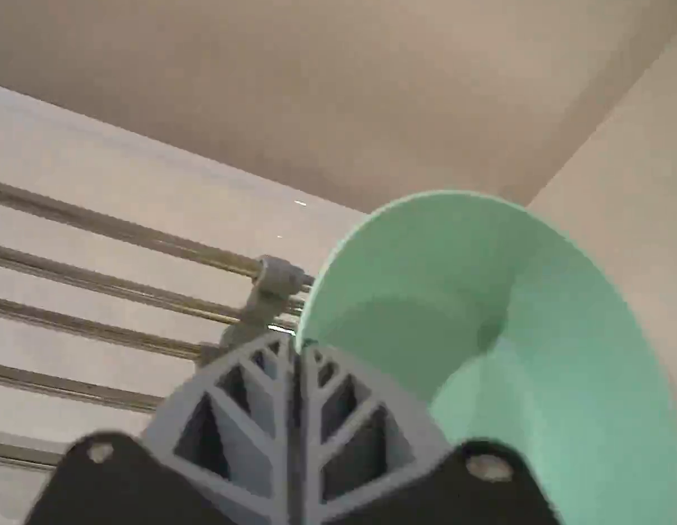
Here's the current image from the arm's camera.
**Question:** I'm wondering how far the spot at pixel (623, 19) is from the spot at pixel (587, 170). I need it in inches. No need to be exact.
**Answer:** 13 inches

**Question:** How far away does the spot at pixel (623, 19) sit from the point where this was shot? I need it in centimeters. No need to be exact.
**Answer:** 101 centimeters

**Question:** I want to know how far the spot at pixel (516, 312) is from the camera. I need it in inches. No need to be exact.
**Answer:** 8 inches

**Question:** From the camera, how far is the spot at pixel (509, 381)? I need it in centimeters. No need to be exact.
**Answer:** 21 centimeters

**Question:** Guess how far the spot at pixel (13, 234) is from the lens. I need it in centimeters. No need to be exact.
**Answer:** 44 centimeters

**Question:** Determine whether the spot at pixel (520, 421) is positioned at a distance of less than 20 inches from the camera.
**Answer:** Yes

